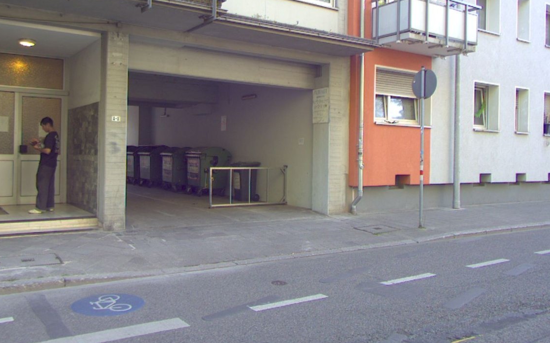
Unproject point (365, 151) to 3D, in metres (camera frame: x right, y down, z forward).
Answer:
(2.12, -0.45, 11.84)

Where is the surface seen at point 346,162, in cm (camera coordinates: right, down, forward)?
(164, -22, 1162)

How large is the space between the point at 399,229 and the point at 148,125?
12.8 m

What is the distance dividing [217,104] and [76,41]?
686cm

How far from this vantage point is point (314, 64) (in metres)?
11.7

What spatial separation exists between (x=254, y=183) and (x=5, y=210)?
6645mm

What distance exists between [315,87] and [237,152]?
12.5 ft

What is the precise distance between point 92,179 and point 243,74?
3993mm

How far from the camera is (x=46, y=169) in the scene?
8.49m

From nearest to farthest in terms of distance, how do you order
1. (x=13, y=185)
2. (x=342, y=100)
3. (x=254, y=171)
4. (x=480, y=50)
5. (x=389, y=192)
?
(x=13, y=185), (x=342, y=100), (x=389, y=192), (x=254, y=171), (x=480, y=50)

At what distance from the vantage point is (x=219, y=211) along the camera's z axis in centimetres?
1043

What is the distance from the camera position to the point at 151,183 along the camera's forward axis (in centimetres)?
1684

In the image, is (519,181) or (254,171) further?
(519,181)

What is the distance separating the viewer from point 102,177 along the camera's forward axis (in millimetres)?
8072

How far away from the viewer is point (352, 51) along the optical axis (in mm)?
11423

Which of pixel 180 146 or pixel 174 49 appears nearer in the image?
pixel 174 49

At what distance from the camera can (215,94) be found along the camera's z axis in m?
15.3

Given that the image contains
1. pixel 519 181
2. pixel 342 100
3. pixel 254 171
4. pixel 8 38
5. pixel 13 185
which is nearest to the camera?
pixel 8 38

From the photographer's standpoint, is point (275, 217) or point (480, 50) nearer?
point (275, 217)

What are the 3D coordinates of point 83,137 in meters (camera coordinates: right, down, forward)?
(-4.21, -0.70, 10.15)

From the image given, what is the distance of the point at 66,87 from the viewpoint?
9.89 meters

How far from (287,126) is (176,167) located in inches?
175

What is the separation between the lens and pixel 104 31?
790 centimetres
